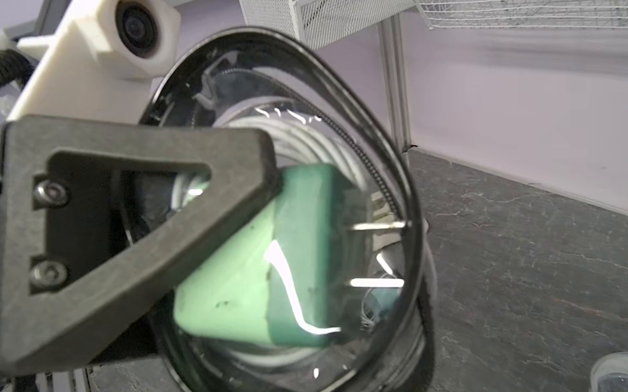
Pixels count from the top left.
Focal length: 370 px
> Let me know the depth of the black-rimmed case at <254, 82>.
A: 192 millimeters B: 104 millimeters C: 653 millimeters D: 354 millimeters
B: 104 millimeters
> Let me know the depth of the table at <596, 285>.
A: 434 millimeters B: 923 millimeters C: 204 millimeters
A: 434 millimeters
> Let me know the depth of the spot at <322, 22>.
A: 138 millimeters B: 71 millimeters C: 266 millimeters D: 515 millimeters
D: 515 millimeters
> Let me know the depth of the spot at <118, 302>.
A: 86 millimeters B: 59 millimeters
A: 86 millimeters
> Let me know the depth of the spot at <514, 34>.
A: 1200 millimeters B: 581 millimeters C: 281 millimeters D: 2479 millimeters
B: 581 millimeters
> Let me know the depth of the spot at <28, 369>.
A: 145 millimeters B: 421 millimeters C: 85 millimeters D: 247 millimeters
C: 85 millimeters
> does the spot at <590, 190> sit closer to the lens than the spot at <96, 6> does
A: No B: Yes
A: No
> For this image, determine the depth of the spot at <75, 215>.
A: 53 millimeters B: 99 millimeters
B: 99 millimeters
